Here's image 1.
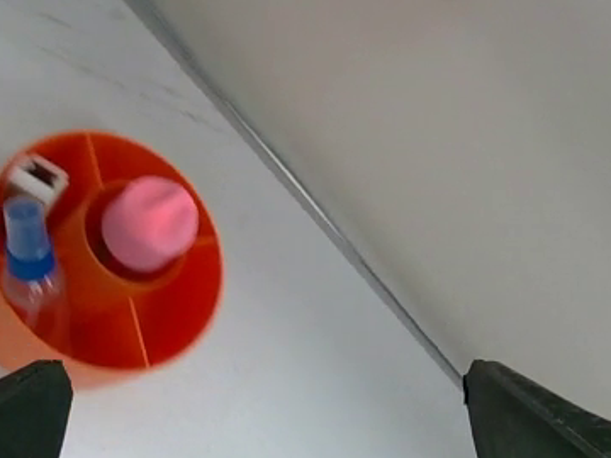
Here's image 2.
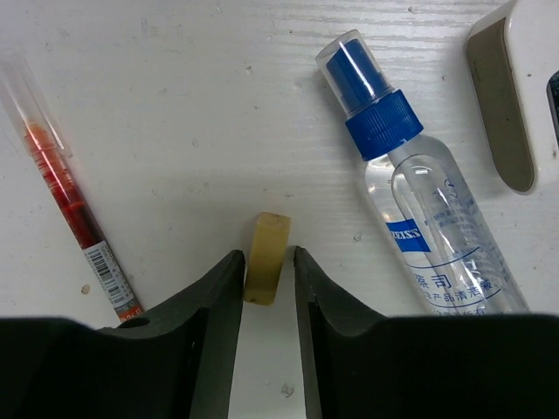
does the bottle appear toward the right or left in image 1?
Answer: left
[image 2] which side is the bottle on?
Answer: right
